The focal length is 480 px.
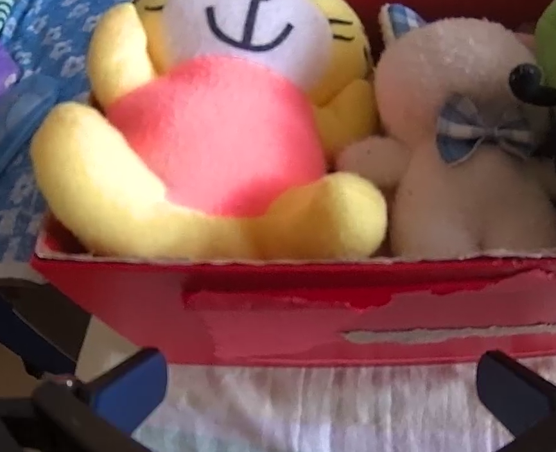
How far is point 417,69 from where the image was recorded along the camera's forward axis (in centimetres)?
16.9

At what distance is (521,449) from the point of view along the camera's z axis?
66 millimetres

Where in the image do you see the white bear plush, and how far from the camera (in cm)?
(465, 169), 16.7 cm

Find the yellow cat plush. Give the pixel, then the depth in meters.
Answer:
(208, 112), 0.172 meters

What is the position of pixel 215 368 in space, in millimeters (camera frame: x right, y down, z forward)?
(-36, 79, 257)

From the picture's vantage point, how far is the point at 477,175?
6.52 inches

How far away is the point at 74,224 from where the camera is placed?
0.148m

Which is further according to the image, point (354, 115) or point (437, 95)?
point (354, 115)

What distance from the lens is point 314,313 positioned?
0.169 m

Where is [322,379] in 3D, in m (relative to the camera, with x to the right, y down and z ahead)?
(0.023, 0.081, 0.243)

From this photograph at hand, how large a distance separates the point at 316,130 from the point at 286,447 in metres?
0.159

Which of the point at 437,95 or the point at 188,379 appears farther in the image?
the point at 188,379

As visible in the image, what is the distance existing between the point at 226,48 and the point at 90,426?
0.152m

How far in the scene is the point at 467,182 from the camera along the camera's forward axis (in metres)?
0.167

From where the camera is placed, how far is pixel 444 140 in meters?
0.168

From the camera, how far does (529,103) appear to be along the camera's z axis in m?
0.156

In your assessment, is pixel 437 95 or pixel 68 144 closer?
pixel 68 144

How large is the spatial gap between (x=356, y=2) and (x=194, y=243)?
0.579 feet

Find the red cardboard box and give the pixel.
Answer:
[440, 317]
